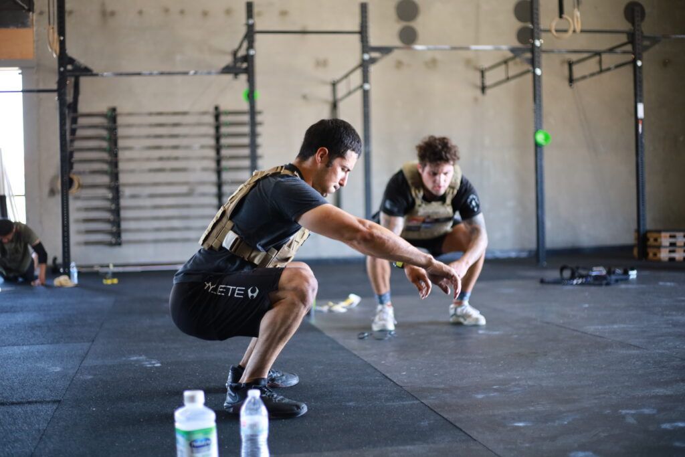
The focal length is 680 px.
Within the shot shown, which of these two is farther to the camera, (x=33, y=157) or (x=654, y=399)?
(x=33, y=157)

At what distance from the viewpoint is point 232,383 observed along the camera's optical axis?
7.42 feet

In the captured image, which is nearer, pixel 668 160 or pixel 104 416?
pixel 104 416

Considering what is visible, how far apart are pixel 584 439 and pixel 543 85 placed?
7886 mm

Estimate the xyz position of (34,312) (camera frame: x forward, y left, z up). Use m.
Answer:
(4.84, 2.18, -0.60)

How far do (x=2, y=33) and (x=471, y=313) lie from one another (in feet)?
22.3

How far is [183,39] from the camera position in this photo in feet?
27.3

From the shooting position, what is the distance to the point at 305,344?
348 centimetres

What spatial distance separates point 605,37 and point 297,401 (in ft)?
27.8

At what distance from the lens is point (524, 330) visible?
364cm

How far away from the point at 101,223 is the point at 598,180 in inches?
257

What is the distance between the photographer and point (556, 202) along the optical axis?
9.23 metres

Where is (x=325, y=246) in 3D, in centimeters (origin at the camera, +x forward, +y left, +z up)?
(870, 22, -23)

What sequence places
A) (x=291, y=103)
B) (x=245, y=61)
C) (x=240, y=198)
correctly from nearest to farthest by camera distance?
(x=240, y=198)
(x=245, y=61)
(x=291, y=103)

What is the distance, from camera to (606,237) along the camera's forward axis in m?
9.38

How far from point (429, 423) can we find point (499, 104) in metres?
7.49

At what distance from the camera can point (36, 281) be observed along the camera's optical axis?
6.70 m

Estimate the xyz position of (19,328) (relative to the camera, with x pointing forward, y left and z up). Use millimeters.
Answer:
(4148, 1963, -606)

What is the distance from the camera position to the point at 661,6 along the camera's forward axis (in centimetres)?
941

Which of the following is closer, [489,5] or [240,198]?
[240,198]

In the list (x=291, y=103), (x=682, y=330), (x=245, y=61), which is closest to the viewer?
(x=682, y=330)

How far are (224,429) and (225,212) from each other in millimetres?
680

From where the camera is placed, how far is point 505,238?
904cm
